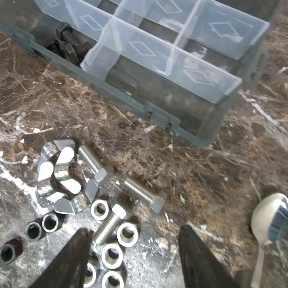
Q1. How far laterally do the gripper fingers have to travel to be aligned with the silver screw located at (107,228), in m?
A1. 0.028 left

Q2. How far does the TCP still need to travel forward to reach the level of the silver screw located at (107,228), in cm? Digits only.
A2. 5.8

